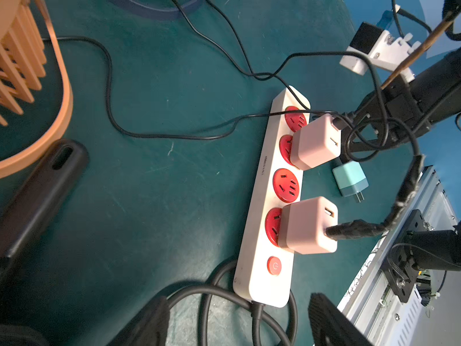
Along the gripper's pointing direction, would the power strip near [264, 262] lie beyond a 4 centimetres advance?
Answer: yes
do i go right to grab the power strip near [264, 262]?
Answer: yes
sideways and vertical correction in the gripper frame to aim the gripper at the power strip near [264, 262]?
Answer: right 2.3 centimetres / down 4.9 centimetres
